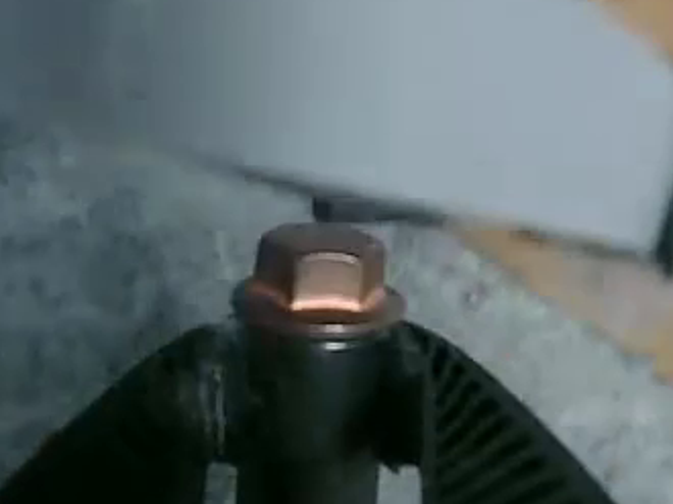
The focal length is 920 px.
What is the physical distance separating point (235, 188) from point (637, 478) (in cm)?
12.5

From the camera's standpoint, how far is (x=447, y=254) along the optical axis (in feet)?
0.84

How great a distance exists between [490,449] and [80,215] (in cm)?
15.2

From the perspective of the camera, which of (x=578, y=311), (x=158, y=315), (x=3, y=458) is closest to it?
(x=3, y=458)

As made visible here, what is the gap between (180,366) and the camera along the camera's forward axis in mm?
106

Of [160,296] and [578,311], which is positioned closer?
[160,296]

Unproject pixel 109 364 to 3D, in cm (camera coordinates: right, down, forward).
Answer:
(-4.9, 2.4, 20.4)

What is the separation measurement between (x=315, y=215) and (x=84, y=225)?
2.36 inches

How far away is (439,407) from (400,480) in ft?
0.35

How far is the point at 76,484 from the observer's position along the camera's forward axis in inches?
3.54

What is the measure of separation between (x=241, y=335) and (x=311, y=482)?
0.02 m

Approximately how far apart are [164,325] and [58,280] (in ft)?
0.09

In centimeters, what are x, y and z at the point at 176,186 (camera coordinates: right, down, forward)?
(-4.2, -1.7, 23.9)

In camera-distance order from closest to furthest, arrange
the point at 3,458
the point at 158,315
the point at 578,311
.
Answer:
the point at 3,458, the point at 158,315, the point at 578,311

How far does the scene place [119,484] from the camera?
3.55 inches

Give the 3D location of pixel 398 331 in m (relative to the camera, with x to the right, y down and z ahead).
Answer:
(0.008, 0.010, 0.114)

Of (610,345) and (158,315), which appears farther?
(610,345)

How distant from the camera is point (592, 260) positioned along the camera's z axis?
0.24 m

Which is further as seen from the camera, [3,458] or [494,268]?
[494,268]

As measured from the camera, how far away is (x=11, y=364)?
197 millimetres

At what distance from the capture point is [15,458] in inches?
7.26

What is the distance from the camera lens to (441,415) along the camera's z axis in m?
0.10

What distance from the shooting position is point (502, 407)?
10.5cm
